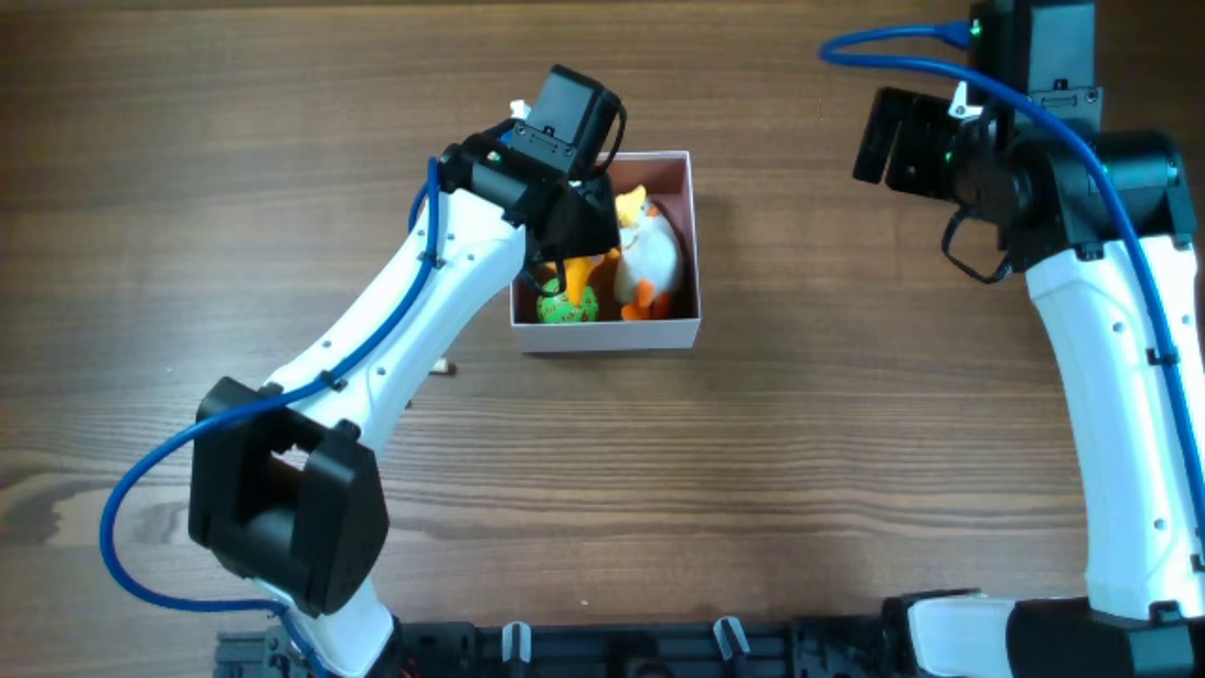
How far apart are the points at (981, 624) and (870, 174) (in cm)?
32.2
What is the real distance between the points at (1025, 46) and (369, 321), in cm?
38.6
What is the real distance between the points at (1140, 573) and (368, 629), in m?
0.50
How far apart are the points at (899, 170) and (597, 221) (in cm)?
24.5
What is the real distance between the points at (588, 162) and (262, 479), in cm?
31.5
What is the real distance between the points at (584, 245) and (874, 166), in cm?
24.0
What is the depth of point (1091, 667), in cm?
41.0
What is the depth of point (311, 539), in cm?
44.2
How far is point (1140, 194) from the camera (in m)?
0.42
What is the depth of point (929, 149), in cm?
59.8
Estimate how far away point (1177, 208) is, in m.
0.42
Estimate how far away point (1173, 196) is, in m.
0.42
